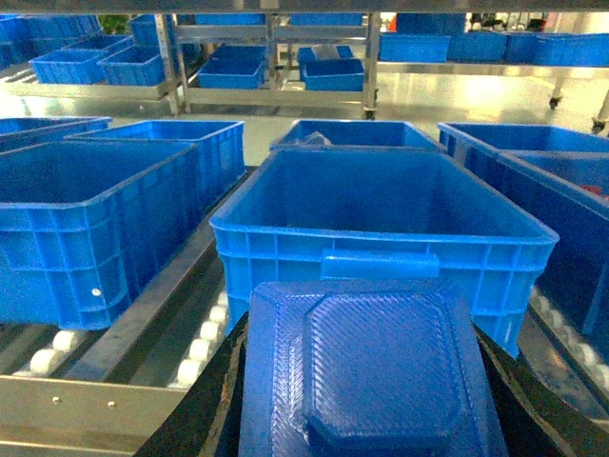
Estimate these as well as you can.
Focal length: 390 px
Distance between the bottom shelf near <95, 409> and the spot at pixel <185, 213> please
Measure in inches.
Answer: around 15.7 inches
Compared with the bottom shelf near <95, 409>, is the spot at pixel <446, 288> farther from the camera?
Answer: no
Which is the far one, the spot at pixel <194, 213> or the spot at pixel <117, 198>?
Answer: the spot at pixel <194, 213>
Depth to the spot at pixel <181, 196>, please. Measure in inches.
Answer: around 27.3 inches
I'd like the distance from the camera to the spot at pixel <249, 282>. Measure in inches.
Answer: around 14.6 inches
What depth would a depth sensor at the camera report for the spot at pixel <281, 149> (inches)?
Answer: around 28.6 inches
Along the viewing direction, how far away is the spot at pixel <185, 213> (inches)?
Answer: around 28.2 inches
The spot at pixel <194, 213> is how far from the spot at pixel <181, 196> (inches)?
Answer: around 3.0 inches
